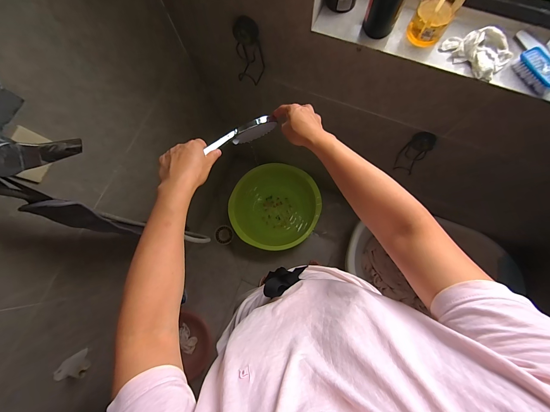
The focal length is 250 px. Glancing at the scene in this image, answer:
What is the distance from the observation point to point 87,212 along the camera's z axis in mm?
496

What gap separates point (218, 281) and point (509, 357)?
4.175 ft

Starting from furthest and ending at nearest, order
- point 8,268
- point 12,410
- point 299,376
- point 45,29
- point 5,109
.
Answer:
point 12,410 > point 8,268 > point 45,29 > point 5,109 > point 299,376

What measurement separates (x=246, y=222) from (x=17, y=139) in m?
0.974

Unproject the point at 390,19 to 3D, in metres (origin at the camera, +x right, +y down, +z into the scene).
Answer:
(0.227, -0.367, 0.492)

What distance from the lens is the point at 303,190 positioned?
1344 mm

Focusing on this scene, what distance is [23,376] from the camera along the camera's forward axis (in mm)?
654

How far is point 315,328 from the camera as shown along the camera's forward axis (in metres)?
0.311

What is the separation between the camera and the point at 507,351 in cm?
18.7

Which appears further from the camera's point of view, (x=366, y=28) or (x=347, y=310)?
(x=366, y=28)

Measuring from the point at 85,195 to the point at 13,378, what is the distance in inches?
19.44

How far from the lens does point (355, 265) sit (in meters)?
1.133

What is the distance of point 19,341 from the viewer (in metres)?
0.604

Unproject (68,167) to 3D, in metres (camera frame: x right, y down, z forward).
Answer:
(-0.460, -0.086, 0.558)

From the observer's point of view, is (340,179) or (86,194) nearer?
(340,179)

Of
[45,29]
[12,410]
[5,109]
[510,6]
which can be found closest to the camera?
[5,109]

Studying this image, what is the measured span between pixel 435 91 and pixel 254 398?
65.2cm

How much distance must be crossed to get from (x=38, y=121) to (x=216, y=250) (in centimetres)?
99.1

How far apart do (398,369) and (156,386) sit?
21.7 centimetres

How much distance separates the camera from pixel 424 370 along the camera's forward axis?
0.658ft

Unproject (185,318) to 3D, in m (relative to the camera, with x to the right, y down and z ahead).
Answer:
(-0.454, 0.572, 1.275)

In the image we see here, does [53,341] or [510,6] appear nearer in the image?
[510,6]

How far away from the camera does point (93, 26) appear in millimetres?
503
